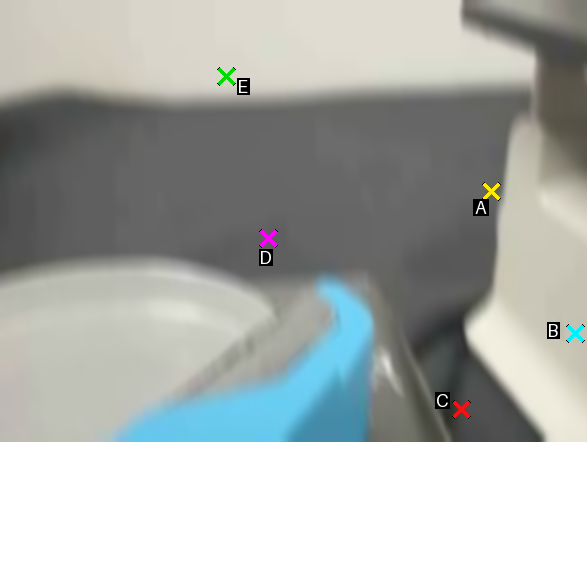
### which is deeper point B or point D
point D

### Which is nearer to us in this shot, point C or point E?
point C

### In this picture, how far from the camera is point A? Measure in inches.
27

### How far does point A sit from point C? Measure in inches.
13

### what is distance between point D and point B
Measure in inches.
12

